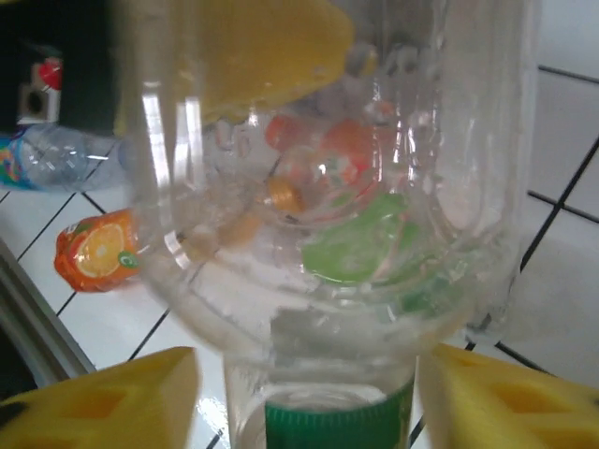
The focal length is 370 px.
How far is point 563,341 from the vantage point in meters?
0.211

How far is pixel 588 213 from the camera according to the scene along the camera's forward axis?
0.232 meters

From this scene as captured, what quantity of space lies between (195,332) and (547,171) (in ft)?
0.922

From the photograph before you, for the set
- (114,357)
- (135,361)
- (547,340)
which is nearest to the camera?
(135,361)

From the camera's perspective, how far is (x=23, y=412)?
0.061 m

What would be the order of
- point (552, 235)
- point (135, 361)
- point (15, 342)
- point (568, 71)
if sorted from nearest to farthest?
1. point (135, 361)
2. point (552, 235)
3. point (568, 71)
4. point (15, 342)

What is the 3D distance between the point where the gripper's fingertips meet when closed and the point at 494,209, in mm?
206

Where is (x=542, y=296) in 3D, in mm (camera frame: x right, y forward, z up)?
(148, 223, -41)

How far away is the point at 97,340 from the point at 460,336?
0.291 m

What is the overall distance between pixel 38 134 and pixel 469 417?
419mm

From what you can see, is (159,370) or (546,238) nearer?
(159,370)

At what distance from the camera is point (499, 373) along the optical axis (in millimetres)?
72

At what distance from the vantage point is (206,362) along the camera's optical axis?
0.278 m

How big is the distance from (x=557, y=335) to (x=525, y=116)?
0.156m

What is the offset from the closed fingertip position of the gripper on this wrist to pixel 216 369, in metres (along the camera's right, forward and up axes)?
(-0.063, 0.179, -0.070)

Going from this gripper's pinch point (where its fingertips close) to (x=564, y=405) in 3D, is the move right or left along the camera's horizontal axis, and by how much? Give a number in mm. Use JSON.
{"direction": "right", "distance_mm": 43}

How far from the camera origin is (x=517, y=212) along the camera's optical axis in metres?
0.246

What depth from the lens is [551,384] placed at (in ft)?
0.222

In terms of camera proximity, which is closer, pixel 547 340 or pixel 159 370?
pixel 159 370

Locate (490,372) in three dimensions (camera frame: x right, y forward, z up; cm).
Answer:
(3.8, 7.3, -2.9)

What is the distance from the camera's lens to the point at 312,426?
79 mm

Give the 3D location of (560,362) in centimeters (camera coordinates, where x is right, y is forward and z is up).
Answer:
(14.8, 20.8, -7.6)

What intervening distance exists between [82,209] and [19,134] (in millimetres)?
89

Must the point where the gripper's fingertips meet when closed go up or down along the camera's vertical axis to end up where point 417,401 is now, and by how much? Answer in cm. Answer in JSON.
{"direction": "down", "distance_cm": 7.1}

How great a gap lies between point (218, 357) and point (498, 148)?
0.839 ft

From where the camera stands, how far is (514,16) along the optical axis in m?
0.301

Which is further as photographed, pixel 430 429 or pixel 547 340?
pixel 547 340
